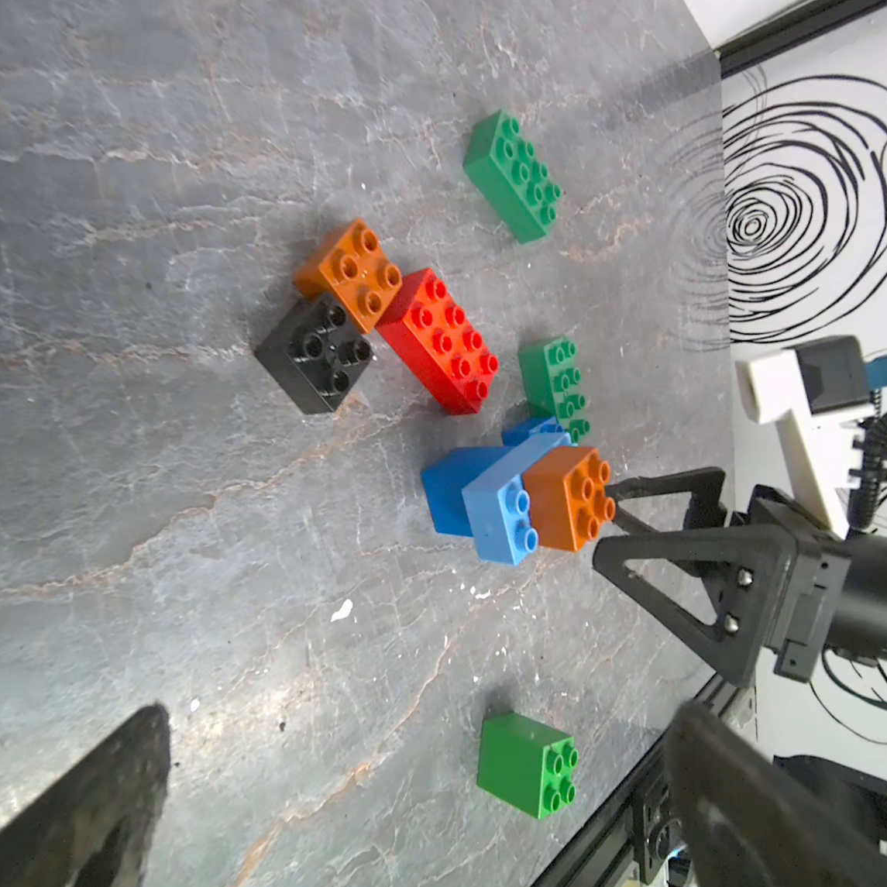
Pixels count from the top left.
The along-axis distance from the fingertips to the blue brick at column 494, row 496 works out to eleven centimetres.
Relative to where the jaws point in the wrist view, the orange square at column 350, row 266 is five centimetres up.
Lining my fingers up with the black square at column 314, row 351 takes a sideways move of four centimetres to the left.
In gripper coordinates, the vertical delta from the gripper's pointing axis to the black square at column 314, row 351 is three centimetres up.
